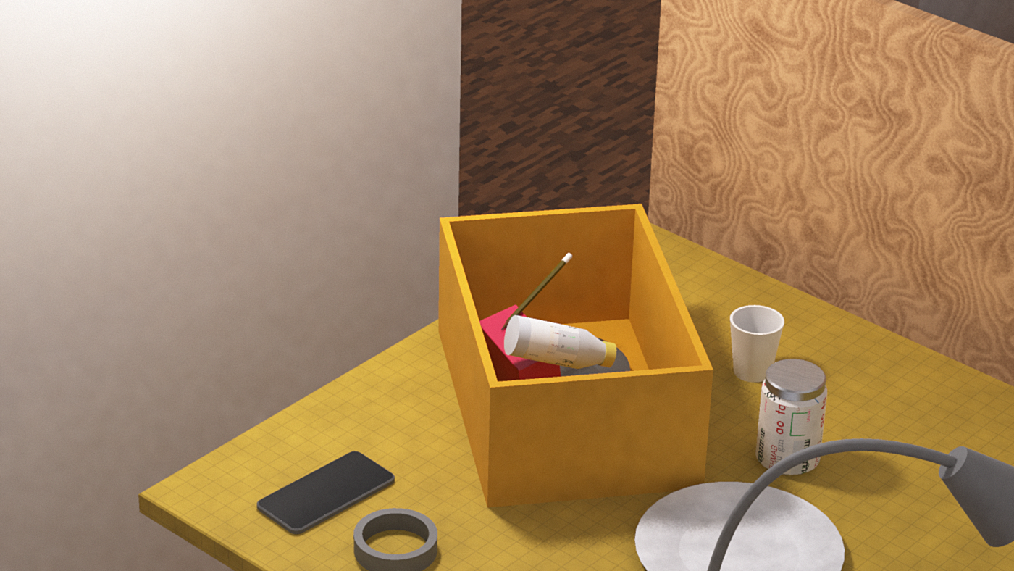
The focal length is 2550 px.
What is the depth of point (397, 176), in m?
3.678
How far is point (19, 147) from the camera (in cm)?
308.3
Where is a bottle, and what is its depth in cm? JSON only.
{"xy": [556, 344], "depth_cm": 303.0}
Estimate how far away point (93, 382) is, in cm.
334.2
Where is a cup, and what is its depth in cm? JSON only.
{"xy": [755, 340], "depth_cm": 317.2}
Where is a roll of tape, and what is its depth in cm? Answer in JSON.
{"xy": [390, 523], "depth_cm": 293.7}
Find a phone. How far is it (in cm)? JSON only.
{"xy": [325, 492], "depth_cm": 298.7}
